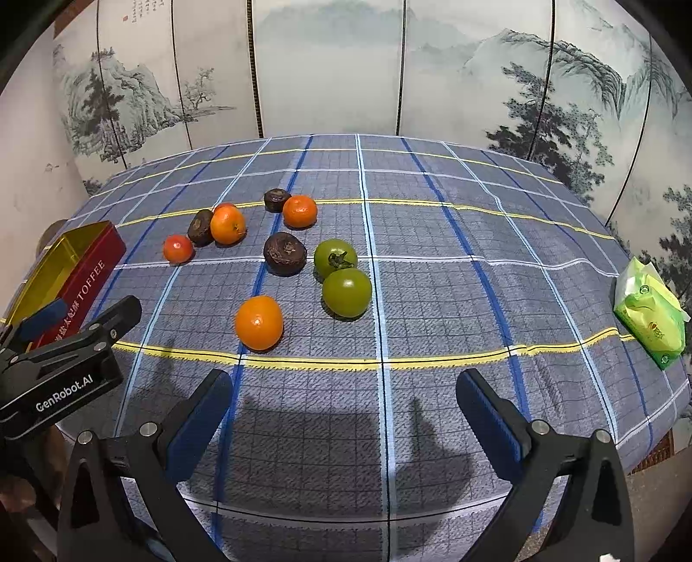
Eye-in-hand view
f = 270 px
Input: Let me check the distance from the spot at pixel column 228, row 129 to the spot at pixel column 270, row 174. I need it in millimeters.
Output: 761 millimeters
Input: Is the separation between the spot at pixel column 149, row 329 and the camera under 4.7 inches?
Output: no
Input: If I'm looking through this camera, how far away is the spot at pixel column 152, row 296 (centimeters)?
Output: 23 centimeters
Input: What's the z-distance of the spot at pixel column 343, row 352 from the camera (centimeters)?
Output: 19 centimeters
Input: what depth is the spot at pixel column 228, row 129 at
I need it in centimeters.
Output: 87 centimeters
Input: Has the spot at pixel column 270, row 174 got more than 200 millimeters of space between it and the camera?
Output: yes
